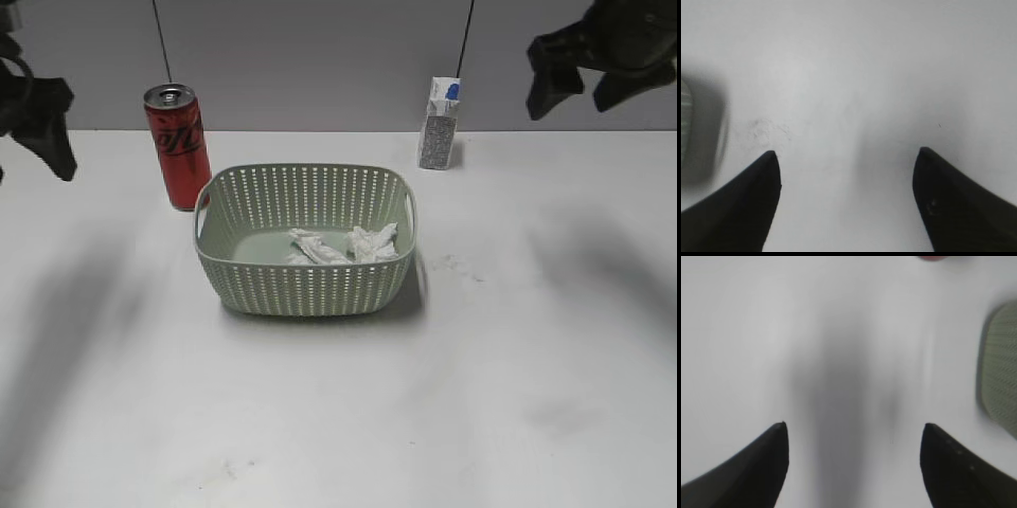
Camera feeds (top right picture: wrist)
Q1. How big is the gap between the gripper tips and the blurred basket @ (685,121)?
A1. 24.2cm

